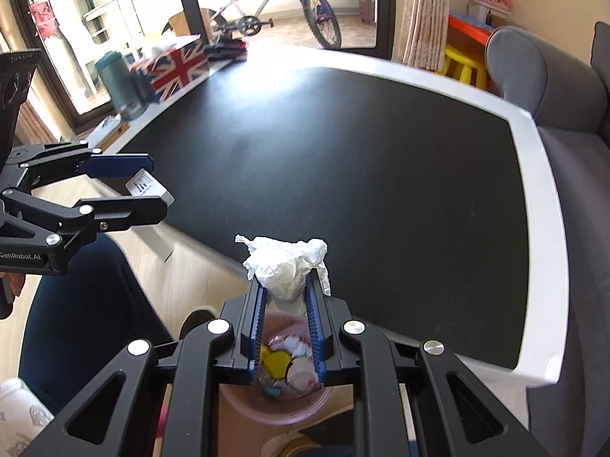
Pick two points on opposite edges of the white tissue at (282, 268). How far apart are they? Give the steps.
Real size: about 3.4 cm
Opposite edges: (280, 309), (284, 242)
Apparent size = sqrt((284 - 280)^2 + (309 - 242)^2) = 67 px
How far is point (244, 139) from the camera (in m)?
0.366
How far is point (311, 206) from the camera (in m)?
0.280
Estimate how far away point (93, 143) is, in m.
0.405
